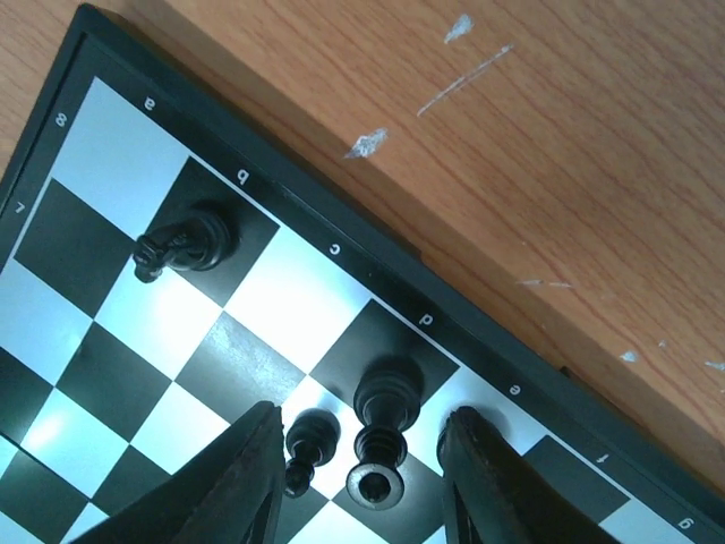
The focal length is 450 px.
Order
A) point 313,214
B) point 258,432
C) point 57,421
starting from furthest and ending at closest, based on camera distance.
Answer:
1. point 57,421
2. point 313,214
3. point 258,432

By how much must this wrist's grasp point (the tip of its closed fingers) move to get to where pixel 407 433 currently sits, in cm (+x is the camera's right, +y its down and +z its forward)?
(1.2, 1.4, 3.6)

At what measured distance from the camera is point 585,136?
0.391 feet

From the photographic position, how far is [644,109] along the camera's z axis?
11.5cm

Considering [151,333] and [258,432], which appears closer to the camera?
[258,432]

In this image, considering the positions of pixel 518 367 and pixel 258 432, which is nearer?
pixel 258 432

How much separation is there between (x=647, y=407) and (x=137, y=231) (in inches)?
6.41

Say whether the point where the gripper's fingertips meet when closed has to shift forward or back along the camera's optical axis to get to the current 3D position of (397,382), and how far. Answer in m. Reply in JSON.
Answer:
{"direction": "forward", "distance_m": 0.027}

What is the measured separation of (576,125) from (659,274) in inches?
1.93

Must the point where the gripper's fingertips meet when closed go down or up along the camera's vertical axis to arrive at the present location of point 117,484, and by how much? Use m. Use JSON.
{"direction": "down", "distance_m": 0.041}

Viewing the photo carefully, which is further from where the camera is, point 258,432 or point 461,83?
point 461,83

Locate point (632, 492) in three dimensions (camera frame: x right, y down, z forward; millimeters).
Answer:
(77, 63, 125)

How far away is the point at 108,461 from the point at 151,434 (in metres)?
0.022

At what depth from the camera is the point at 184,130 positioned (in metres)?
0.119

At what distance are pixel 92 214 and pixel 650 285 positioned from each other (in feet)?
0.537

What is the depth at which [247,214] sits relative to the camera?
0.400 ft

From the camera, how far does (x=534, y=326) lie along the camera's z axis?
13.4cm

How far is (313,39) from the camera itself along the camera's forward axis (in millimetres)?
123

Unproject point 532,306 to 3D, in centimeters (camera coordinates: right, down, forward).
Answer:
(5.1, 1.1, 13.3)

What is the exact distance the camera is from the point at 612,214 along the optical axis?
0.404ft

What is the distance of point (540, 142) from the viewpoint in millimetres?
121

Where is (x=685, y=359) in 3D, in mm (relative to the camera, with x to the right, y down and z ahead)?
(96, 26, 130)

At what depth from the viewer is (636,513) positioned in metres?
0.127

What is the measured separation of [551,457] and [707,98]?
0.104 meters

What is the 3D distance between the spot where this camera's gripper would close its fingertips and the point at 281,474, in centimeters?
2.2

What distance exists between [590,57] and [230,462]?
0.125 m

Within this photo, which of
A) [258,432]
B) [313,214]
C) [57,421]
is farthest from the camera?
[57,421]
